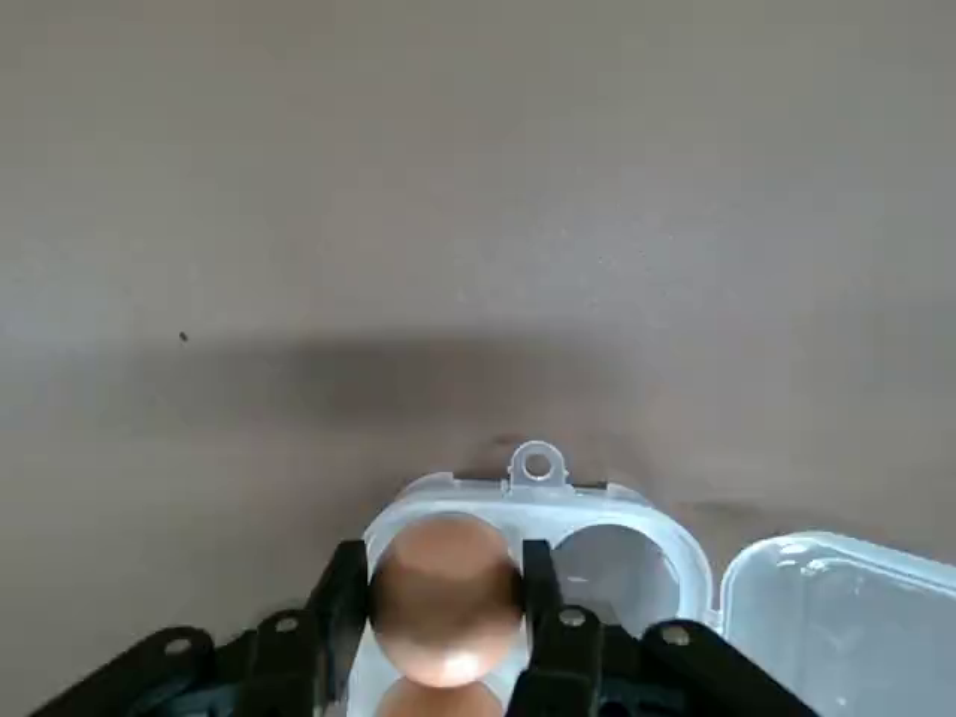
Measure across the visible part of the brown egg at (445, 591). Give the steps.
True span ≈ 4.0 cm
Endpoints: (442, 516), (449, 686)
Span in pixels = √((449 - 442)² + (686 - 516)²) = 170 px
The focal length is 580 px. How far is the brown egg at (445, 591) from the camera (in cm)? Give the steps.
Depth = focal length · true span / span in pixels = 580 · 4.0 / 170 = 13.6 cm
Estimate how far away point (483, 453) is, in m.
0.194
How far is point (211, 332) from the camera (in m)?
0.195
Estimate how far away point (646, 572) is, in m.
0.170
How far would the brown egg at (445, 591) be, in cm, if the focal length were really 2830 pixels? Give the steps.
Depth = focal length · true span / span in pixels = 2830 · 4.0 / 170 = 66.6 cm
